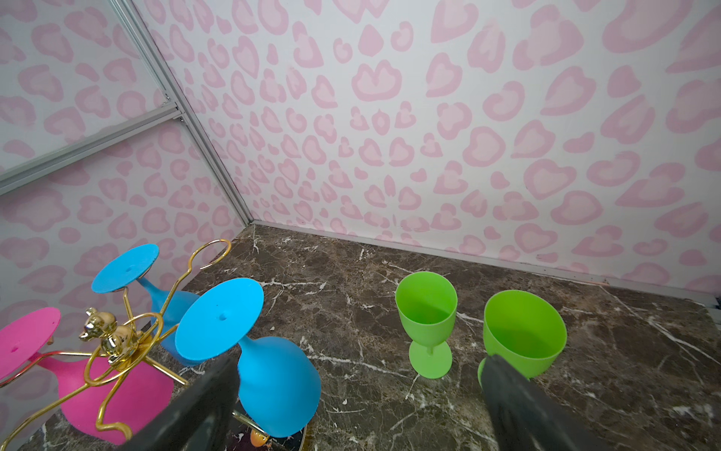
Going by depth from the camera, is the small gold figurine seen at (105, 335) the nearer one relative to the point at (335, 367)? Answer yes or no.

Yes

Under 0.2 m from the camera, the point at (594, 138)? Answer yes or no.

No

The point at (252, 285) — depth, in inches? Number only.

10.0

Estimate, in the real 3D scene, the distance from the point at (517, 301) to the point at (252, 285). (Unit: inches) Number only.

12.8

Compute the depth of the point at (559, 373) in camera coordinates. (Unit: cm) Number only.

39.1

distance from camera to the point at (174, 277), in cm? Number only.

78.2

